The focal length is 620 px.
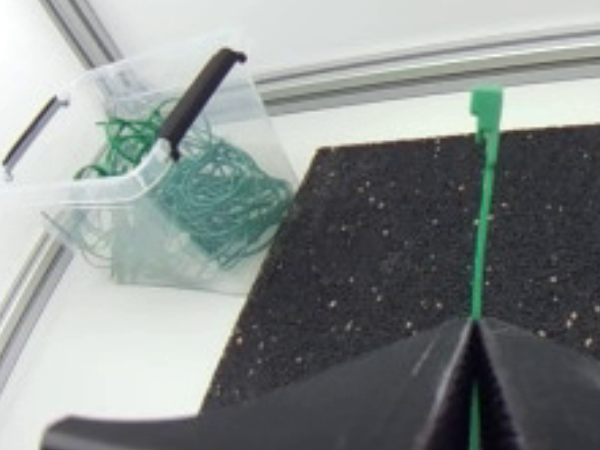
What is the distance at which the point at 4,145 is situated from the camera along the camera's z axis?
2.444 feet

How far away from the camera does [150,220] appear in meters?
0.501

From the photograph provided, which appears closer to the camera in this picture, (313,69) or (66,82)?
(313,69)

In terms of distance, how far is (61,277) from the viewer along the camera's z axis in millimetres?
767

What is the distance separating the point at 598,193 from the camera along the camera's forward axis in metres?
0.423

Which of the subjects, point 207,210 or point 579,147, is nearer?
point 579,147

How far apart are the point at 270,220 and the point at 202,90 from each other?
0.514 ft

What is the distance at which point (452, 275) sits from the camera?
1.471 feet

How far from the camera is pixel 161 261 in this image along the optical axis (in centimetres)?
57.1

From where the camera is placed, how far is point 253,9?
70.0cm

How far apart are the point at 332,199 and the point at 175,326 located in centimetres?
19.8

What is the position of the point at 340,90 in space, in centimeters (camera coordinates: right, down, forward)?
(4.4, -15.2, 69.1)

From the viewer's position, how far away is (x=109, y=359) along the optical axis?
0.609 meters

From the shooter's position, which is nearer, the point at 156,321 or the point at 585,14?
the point at 585,14

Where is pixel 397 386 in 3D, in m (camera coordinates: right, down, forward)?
(0.011, 0.019, 0.069)

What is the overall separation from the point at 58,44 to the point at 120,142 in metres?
0.273

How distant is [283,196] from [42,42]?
1.473ft

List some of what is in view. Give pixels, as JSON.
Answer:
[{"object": "transparent bin", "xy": [156, 158]}, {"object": "green cable tie", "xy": [484, 188]}]
